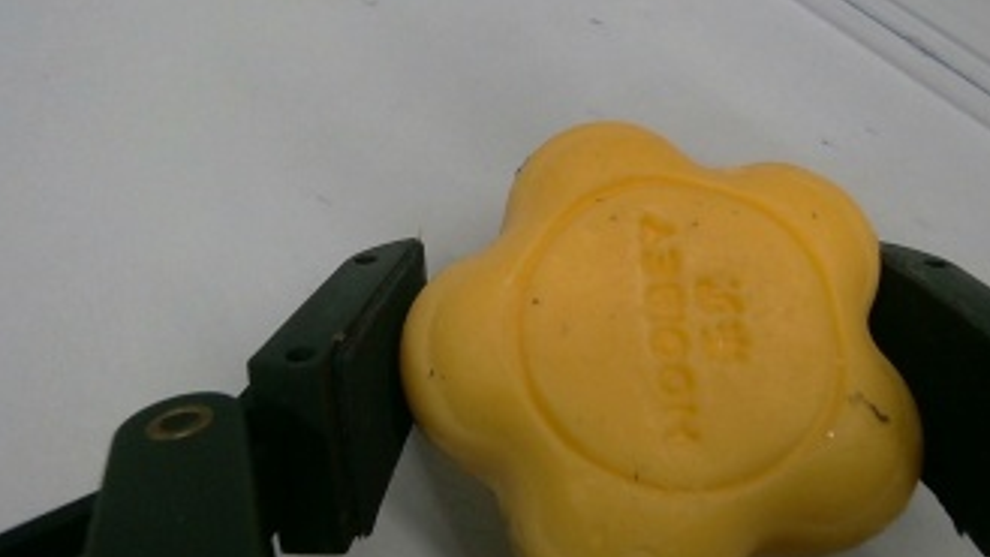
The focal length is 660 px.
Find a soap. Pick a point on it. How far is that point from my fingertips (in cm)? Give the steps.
Where the fingertips would meet: at (634, 296), depth ≈ 11.2 cm
Soap: at (663, 362), depth ≈ 6.3 cm
Ahead = object depth - fingertip depth = 6.3 - 11.2 = -4.9 cm
Right of the fingertips ≈ -0.1 cm
Down from the fingertips ≈ 0.4 cm
Total distance = sqrt(ahead^2 + right^2 + down^2) = sqrt((-4.9)^2 + (-0.1)^2 + 0.4^2) = 4.9 cm
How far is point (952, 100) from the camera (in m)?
0.134
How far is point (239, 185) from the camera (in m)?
0.118
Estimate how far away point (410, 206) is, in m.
0.118
